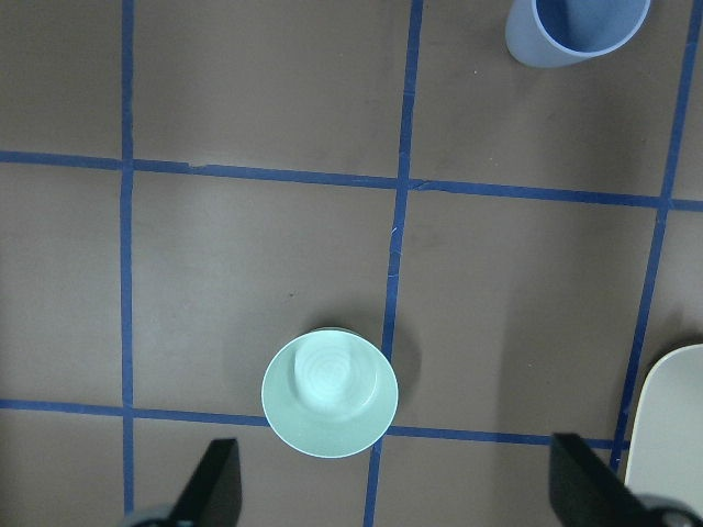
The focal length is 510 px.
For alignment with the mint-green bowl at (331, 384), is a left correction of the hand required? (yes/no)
yes

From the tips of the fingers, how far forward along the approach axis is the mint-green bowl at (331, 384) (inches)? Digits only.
12.5

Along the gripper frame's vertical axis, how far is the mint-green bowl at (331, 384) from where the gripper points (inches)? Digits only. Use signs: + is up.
-3.5

